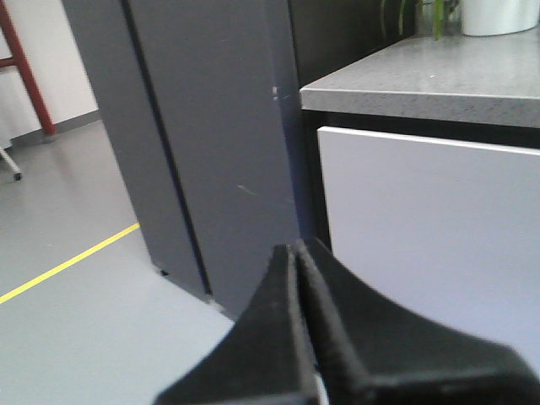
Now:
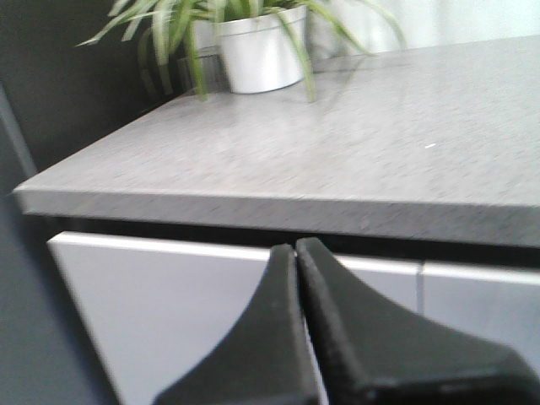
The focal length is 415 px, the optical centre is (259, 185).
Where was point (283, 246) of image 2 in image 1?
on the gripper
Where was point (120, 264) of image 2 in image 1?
[372, 150]
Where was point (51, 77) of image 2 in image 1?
[321, 12]
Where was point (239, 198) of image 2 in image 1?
[495, 99]
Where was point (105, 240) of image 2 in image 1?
[363, 132]
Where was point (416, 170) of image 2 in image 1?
out of view
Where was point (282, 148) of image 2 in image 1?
[527, 73]
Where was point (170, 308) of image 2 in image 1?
[405, 189]
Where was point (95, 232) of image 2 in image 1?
[353, 126]
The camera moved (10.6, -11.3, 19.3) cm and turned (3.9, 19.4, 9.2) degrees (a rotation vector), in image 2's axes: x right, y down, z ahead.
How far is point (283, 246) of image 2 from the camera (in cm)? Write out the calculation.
Match in image 1: it moves with the camera, so can't triangulate
Estimated depth ≈ 11.2 cm
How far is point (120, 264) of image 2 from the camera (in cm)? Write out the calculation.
Match in image 1: (372, 150)
Lens distortion: small
With the camera's turn undone = (372, 150) rotated by (-3.9, -19.4, -9.2) degrees = (225, 173)
Parallax in x = 225 - 120 = 105 px
Pixels from centre = 225 - 259 = -34 px
Depth = (focal length * move right - pixels from centre * move ahead) / parallax = (415 * 10.6 - (-34) * 19.3) / 105 = (4399 - (-656.2)) / 105 = 5055.2 / 105 = 48.1 cm
